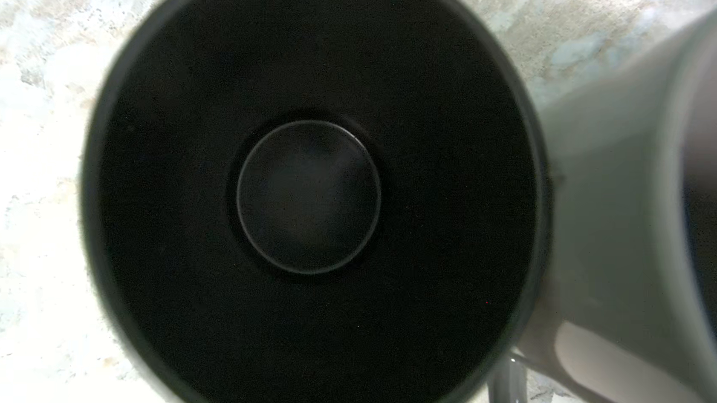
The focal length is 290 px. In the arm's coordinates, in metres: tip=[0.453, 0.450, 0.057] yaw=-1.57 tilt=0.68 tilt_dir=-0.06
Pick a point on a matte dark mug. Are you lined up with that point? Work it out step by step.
Matte dark mug: at (362, 343)
Going straight down, the gripper lands at: (324, 345)
Error right in the image: about 0.010 m
Error up in the image: about 0.004 m
Image right, in the arm's axes = (cos(yaw), sin(yaw)) = (cos(-1.57), sin(-1.57)) = (0.001, -1.000)
Image up, in the arm's axes = (-sin(yaw), cos(yaw)) = (1.000, 0.001)
Move = error right * image right + error up * image up = 0.010 * (0.001, -1.000) + 0.004 * (1.000, 0.001) = (0.004, -0.010) m
Target = tip + move = (0.453, 0.450) + (0.004, -0.010) = (0.457, 0.440) m
Length of the move = sqrt(0.004^2 + (-0.010)^2) = 0.011 m
Lined up (within 0.02 m)? 0.011 < 0.02, so yes
